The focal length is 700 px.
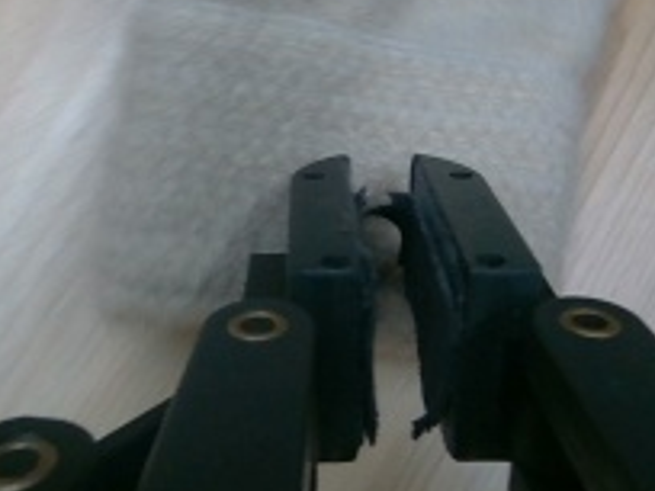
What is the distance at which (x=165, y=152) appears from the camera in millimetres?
104

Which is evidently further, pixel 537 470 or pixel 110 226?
pixel 110 226

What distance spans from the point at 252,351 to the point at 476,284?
0.025 meters

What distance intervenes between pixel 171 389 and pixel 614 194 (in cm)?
8.6

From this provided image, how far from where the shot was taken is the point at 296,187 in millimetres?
93

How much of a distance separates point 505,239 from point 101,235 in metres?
0.073

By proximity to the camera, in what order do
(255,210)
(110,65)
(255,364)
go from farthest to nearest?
(110,65) → (255,210) → (255,364)

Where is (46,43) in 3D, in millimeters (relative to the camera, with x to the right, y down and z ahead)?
(-52, -38, 129)

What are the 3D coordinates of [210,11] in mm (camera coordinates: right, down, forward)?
(-19, -37, 111)

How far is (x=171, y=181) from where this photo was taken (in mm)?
103

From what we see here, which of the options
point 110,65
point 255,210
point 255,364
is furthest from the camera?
point 110,65

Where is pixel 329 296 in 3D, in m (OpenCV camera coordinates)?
(0.000, 0.006, 0.076)

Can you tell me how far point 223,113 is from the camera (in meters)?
0.105

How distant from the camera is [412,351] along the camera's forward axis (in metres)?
0.109

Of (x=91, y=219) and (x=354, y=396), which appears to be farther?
(x=91, y=219)

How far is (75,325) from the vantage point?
12.0 cm

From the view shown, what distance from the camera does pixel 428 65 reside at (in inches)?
4.47

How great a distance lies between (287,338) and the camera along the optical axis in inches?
2.71

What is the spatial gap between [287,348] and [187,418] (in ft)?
0.040

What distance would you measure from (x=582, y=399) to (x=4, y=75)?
0.114m

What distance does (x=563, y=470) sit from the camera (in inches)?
2.79

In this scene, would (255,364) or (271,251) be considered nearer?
(255,364)

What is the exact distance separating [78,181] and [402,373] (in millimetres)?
66
